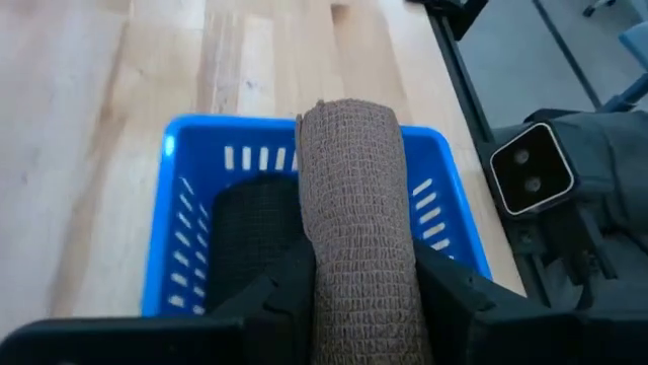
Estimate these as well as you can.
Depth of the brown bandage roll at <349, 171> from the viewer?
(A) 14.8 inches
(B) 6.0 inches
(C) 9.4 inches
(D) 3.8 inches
(D) 3.8 inches
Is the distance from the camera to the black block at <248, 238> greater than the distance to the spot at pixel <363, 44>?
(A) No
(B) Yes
(A) No
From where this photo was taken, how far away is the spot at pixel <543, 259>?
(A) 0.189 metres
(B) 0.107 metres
(A) 0.189 metres
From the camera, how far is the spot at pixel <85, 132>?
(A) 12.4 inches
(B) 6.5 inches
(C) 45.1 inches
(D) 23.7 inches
(B) 6.5 inches
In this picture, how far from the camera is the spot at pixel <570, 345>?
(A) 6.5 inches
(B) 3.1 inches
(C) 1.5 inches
(C) 1.5 inches
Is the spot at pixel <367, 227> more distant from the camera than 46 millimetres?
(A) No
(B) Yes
(B) Yes
